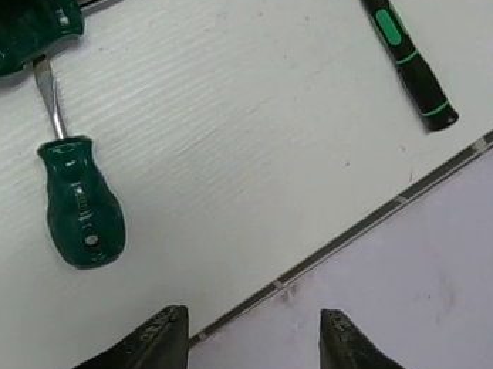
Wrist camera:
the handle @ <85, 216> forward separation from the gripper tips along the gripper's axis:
9.1 cm
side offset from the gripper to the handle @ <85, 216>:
Left 7.9 cm
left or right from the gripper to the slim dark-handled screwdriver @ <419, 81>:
Right
